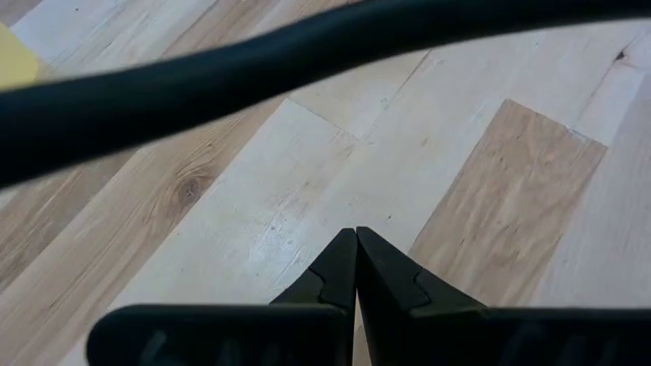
Q1. How long would a straight line from the point at (388, 206) to the point at (518, 253) be?
[1] 19 millimeters
[2] 27 millimeters
[3] 54 millimeters
[4] 38 millimeters
A1. 3

Q2. How long would a straight line from the point at (56, 211) to the point at (357, 212) be?
[1] 67 millimeters
[2] 298 millimeters
[3] 629 millimeters
[4] 141 millimeters
A2. 4

Q3. How long would a straight line from the point at (301, 260) to the point at (202, 217) be?
[1] 49 millimeters
[2] 23 millimeters
A3. 1

Q4. At what distance from the camera does the point at (202, 217) appear?
[1] 146 millimeters
[2] 279 millimeters
[3] 77 millimeters
A4. 1

